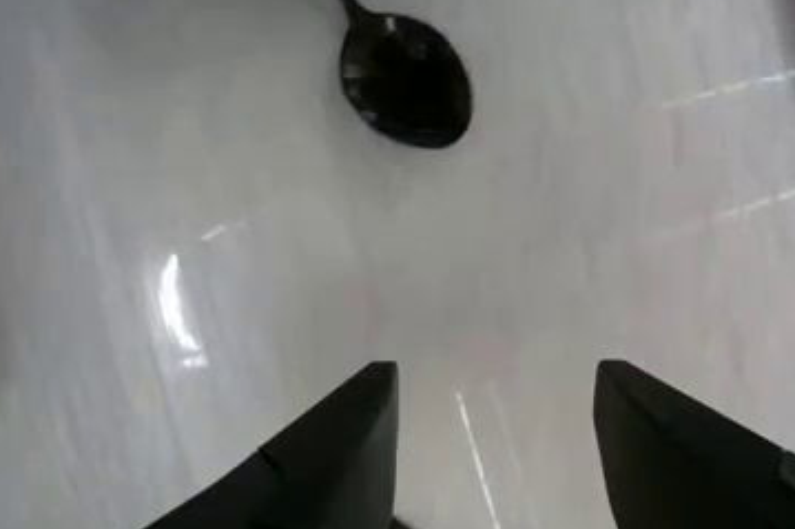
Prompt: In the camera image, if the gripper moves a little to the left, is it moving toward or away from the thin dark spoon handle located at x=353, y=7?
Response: toward

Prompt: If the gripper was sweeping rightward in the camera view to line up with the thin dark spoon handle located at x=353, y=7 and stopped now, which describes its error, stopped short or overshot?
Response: overshot

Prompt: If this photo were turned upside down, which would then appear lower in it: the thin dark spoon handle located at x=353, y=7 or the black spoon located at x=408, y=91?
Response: the thin dark spoon handle

